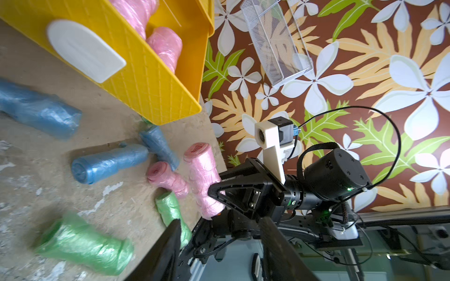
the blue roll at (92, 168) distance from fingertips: 8in
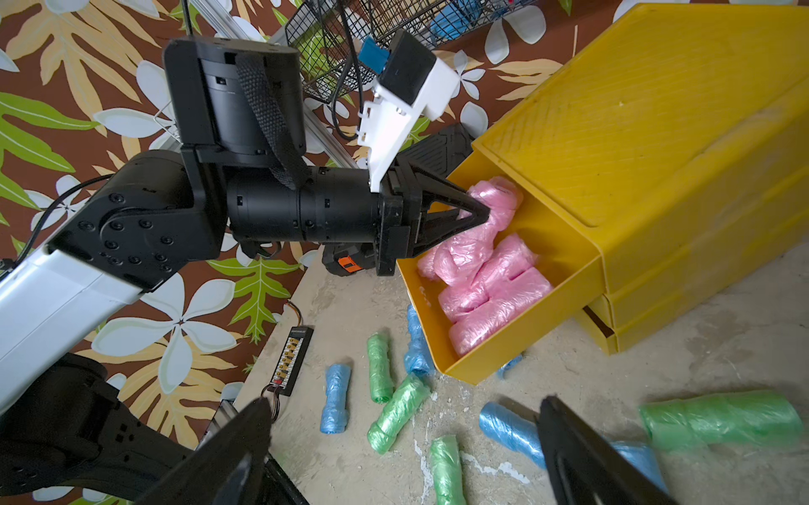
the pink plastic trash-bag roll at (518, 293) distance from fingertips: 7in
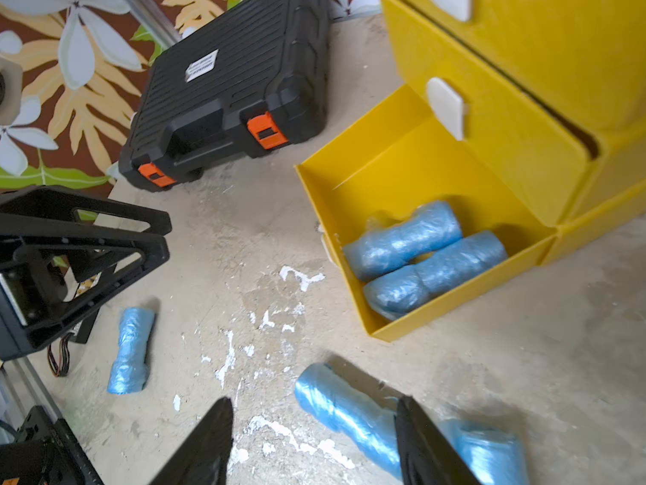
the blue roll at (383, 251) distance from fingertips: 7in
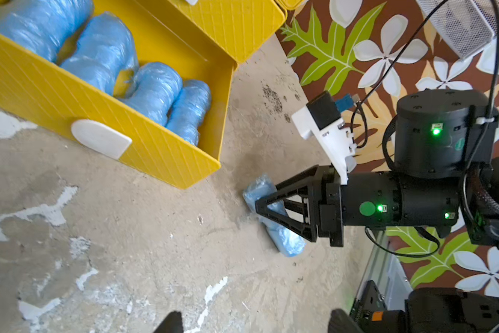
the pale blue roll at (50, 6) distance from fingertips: 10in
